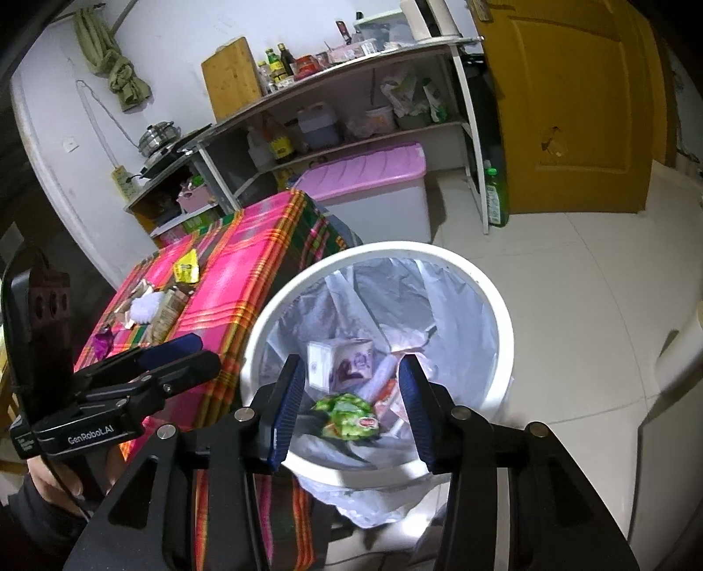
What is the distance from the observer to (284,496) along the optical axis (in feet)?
0.737

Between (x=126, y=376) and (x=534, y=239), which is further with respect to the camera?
(x=534, y=239)

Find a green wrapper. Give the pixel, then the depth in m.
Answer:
(349, 415), 0.265 m

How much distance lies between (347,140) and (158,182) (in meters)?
0.944

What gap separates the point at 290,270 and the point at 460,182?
124.5cm

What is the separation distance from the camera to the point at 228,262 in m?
0.357

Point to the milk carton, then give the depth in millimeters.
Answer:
(343, 365), 302 millimeters

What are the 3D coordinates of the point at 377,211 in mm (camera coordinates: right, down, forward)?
(97, -295, 916)

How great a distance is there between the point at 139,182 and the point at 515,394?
2.045m

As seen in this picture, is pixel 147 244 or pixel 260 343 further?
pixel 147 244

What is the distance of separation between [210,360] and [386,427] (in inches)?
8.00

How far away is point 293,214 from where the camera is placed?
16.07 inches

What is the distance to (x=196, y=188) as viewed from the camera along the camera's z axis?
100.2 cm

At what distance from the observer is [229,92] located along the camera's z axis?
0.988 m

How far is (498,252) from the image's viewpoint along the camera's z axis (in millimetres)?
861

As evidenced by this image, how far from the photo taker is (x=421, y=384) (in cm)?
9.5

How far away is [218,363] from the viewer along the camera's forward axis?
0.149 metres

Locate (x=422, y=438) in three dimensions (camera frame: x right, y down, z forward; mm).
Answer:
(24, 47, 78)

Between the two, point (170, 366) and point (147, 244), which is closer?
point (170, 366)
